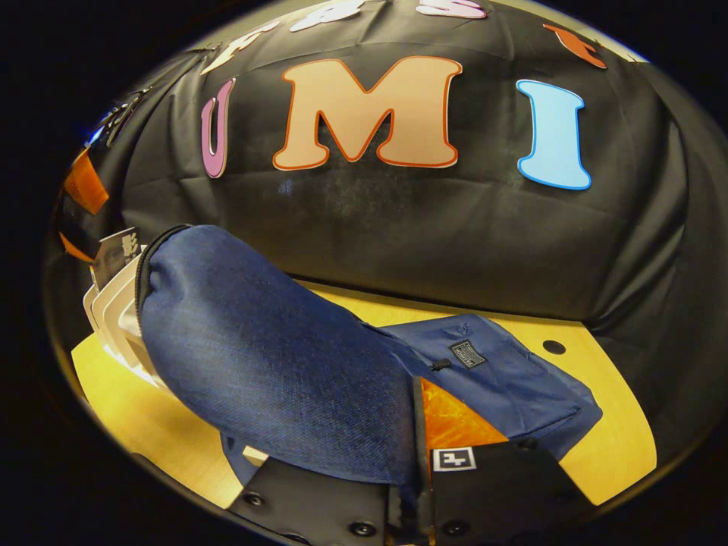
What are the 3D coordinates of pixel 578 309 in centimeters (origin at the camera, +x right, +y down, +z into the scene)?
(55.1, 10.8, 44.7)

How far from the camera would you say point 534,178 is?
1.212 feet

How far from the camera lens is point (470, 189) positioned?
0.421 m

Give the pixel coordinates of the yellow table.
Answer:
(606, 447)

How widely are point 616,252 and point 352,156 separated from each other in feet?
2.230

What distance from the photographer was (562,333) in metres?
0.429

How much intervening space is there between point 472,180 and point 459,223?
0.103 meters

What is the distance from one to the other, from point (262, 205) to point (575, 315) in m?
0.878

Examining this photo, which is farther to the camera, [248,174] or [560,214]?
[248,174]

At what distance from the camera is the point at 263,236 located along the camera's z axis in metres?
0.609

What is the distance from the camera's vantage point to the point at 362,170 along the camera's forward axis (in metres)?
0.462

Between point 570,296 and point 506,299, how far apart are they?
0.184m

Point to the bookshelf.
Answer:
[109, 310]

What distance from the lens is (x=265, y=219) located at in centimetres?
57.9

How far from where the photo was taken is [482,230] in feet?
1.472

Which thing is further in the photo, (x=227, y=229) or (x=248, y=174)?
(x=227, y=229)

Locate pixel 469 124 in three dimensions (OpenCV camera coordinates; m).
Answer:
(0.187, -0.335, 0.364)

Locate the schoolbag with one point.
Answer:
[265,356]

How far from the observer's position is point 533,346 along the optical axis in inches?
15.82
